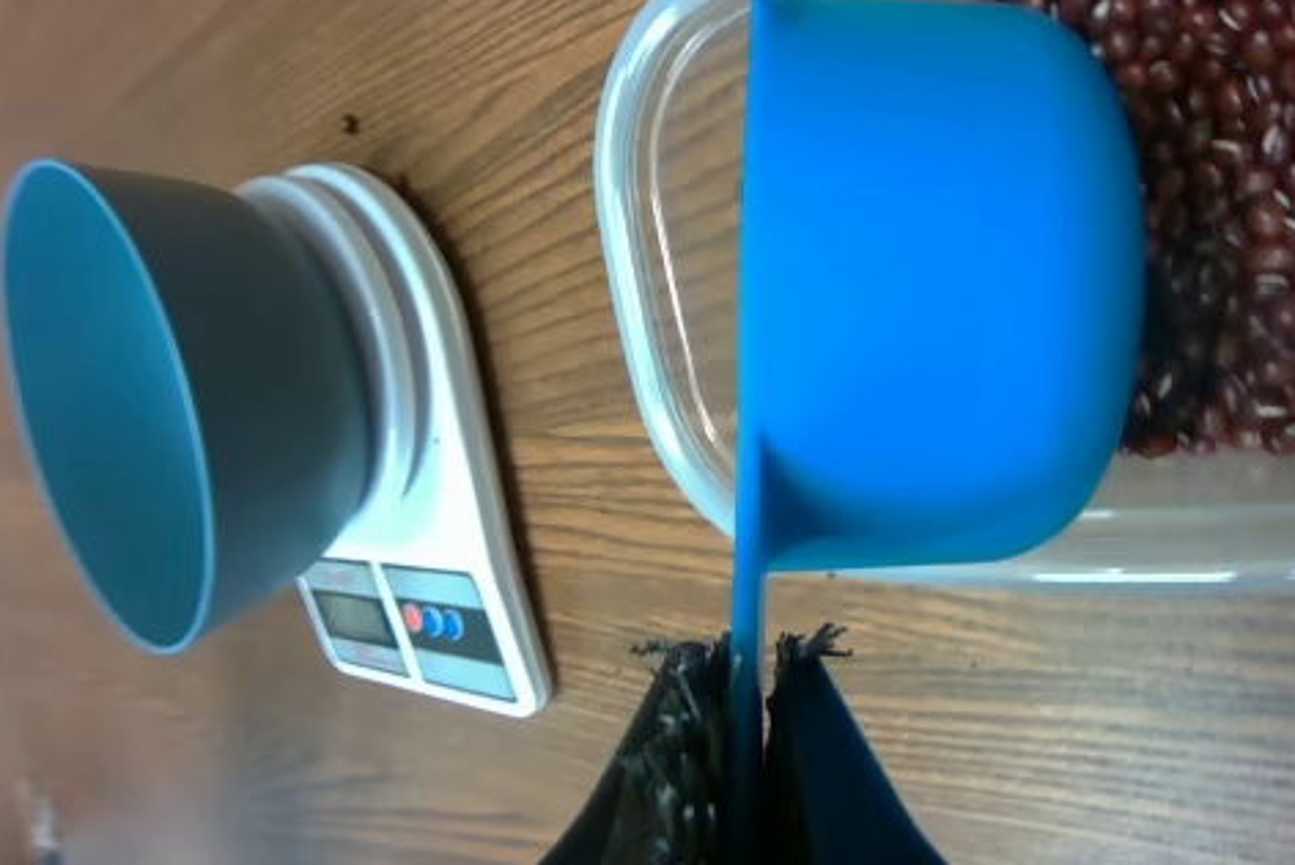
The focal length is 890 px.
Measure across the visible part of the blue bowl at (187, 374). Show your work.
Physical span: about 13.8 cm
Opposite edges: (118, 172), (260, 599)
Span in the image = sqrt((260 - 118)^2 + (599 - 172)^2) = 450 px
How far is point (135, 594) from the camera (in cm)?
32.7
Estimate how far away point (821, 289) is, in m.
0.094
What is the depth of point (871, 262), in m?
0.095
